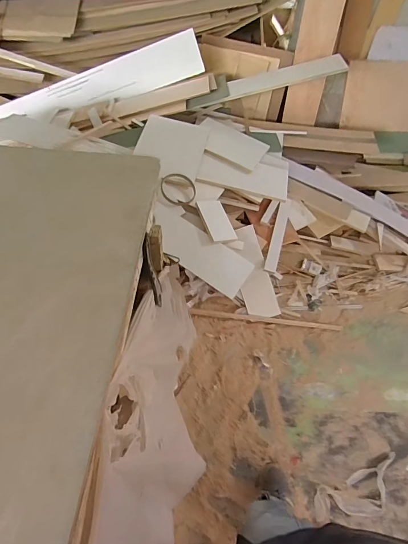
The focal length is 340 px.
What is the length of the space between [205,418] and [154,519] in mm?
515

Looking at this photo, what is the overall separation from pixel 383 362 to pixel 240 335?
2.157 ft

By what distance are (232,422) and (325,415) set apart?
377 millimetres

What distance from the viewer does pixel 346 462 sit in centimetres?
125.4

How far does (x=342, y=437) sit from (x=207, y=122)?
1.529 metres

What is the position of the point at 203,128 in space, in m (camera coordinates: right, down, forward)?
(-0.001, -0.717, 1.681)

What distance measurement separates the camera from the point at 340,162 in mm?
1897

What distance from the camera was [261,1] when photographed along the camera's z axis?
6.304 feet

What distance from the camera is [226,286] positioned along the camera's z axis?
53.31 inches

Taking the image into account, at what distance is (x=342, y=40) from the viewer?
80.06 inches

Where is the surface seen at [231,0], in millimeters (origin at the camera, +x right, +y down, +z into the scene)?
(159, -1563, 1935)

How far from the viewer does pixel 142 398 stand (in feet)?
2.810

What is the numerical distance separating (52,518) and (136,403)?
333 millimetres

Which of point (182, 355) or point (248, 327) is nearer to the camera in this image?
point (182, 355)

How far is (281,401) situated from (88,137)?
1530 millimetres

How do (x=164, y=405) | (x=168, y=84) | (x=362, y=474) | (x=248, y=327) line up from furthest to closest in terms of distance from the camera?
(x=168, y=84), (x=248, y=327), (x=362, y=474), (x=164, y=405)

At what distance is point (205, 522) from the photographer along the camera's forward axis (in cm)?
114.4

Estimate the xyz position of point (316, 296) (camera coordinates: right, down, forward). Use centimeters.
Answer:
(55.2, 11.9, 164.9)

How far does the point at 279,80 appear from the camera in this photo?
6.371 ft

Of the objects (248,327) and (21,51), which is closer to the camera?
(248,327)

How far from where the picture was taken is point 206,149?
5.637 feet

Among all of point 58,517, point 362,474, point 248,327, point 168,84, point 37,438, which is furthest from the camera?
point 168,84

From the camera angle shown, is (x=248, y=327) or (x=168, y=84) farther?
(x=168, y=84)
